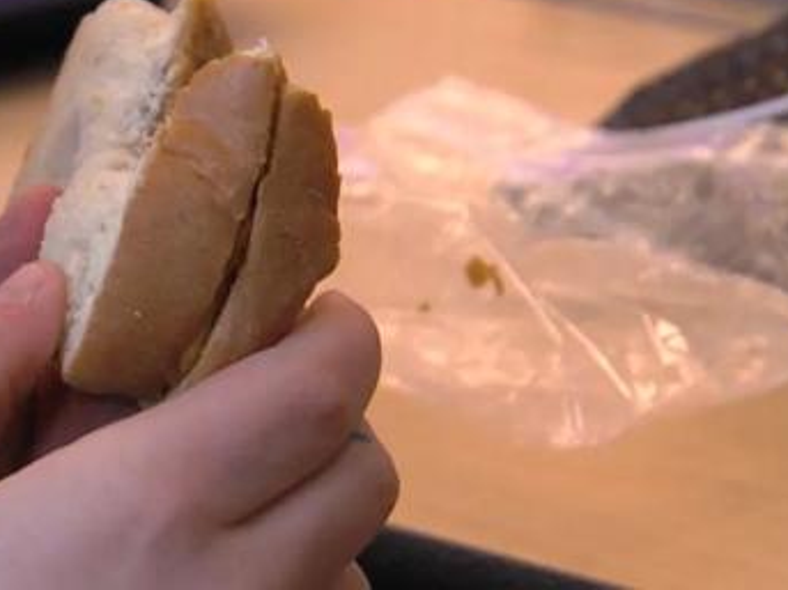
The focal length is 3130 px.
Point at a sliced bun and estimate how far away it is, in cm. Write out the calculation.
Pixel: (178, 198)
Edges: (178, 386), (182, 1)
Size in pixels = sqrt((182 - 178)^2 + (386 - 1)^2) = 385 px
Actual size: about 8.8 cm
Distance = focal length * actual size / size in pixels = 3130 * 8.8 / 385 = 71.5 cm
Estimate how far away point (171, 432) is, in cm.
69.4
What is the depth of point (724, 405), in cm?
91.7
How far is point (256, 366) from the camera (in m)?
0.707
